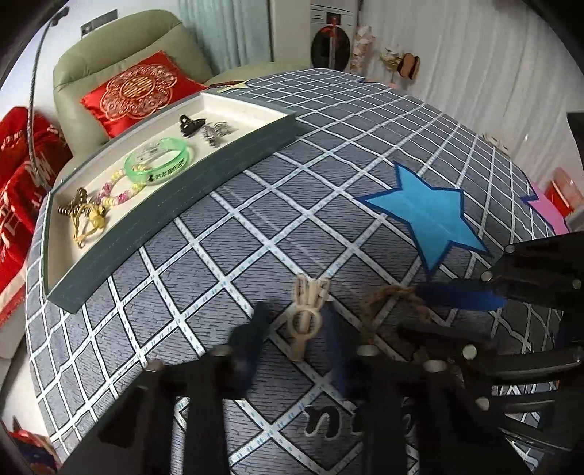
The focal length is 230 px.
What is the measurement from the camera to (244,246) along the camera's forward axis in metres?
0.154

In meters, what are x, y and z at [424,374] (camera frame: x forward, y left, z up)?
(0.062, -0.047, -0.045)

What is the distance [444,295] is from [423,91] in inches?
87.29

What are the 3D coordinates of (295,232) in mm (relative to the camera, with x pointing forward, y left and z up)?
(161, 0, 12)

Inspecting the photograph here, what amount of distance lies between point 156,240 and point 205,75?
1.108 meters

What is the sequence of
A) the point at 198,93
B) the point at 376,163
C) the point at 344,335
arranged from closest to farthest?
1. the point at 344,335
2. the point at 376,163
3. the point at 198,93

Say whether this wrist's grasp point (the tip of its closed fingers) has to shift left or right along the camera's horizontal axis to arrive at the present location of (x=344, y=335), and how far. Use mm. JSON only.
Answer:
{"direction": "right", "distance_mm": 22}

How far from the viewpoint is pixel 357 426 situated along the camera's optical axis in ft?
0.298

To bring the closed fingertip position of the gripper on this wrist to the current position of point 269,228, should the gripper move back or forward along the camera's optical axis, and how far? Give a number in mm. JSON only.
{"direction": "forward", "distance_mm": 32}

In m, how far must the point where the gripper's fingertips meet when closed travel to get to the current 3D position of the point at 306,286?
0.016

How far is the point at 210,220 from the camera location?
16.9 cm

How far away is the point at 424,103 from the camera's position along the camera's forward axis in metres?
0.348

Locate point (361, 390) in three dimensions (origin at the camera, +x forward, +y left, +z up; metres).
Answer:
(0.067, -0.024, -0.051)

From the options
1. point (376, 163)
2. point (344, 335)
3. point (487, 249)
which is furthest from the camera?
point (376, 163)

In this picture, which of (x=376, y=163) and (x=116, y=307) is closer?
(x=116, y=307)

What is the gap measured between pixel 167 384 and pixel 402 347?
4.84 inches

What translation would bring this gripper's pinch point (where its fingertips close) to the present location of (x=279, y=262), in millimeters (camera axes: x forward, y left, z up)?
(17, 10, 26)

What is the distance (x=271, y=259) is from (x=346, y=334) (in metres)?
0.074

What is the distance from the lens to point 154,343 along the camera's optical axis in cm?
11.5

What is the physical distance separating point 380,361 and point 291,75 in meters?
0.563

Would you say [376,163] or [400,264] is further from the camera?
[376,163]

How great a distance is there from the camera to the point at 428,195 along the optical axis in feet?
0.610

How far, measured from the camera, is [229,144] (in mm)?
167

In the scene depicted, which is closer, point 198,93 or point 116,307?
point 116,307

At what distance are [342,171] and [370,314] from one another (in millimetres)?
135

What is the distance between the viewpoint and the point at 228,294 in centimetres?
13.6

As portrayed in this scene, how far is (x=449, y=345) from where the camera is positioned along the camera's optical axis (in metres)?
0.087
